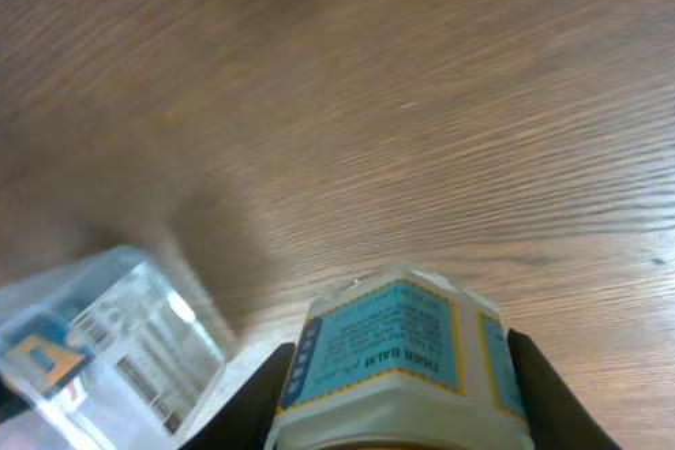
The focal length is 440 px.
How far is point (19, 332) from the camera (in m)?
0.208
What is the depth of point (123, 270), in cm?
25.6
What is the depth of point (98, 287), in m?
0.244
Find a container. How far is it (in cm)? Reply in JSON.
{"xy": [401, 381], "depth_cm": 6.5}
